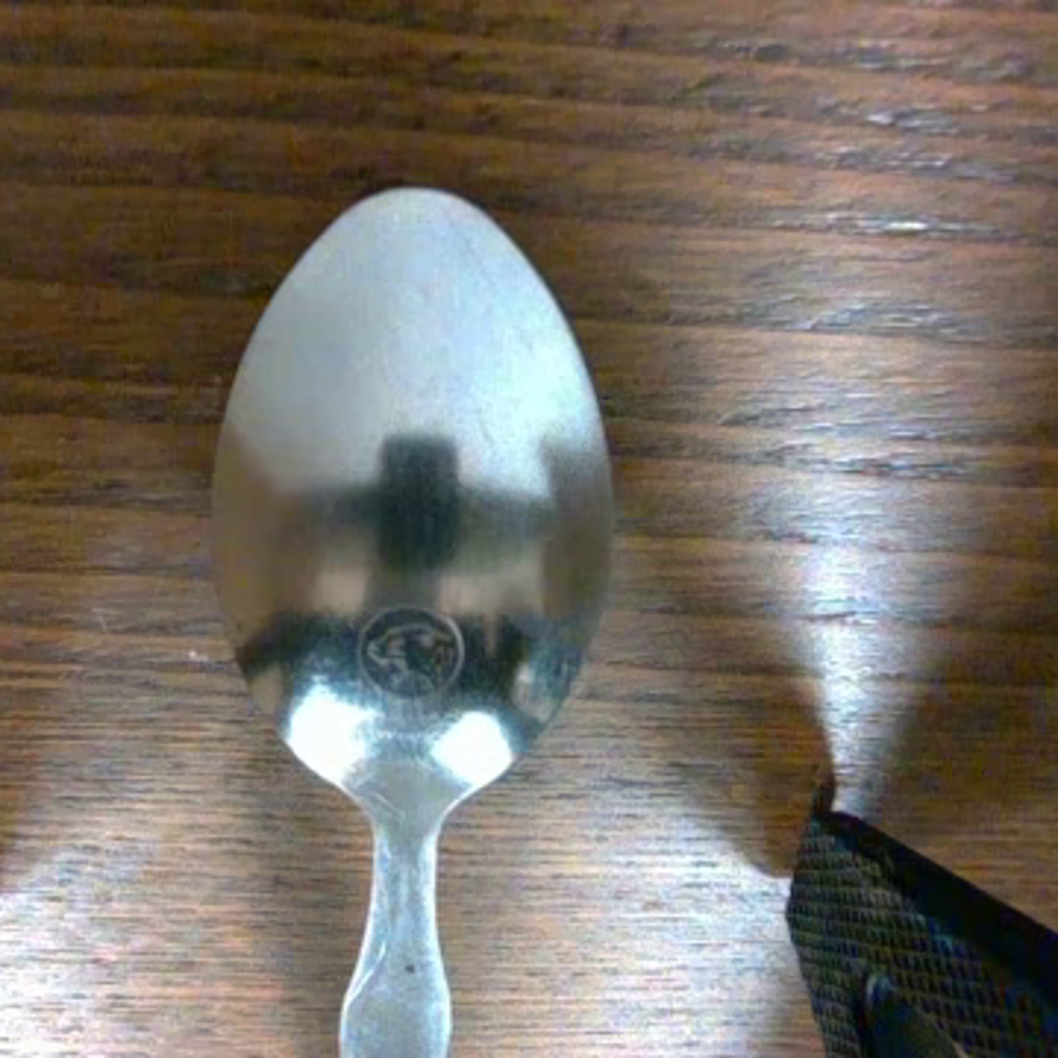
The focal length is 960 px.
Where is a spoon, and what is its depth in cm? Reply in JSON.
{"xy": [409, 480], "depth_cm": 6.6}
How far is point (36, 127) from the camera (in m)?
0.06
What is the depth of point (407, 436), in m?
0.07
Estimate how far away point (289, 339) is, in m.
0.07
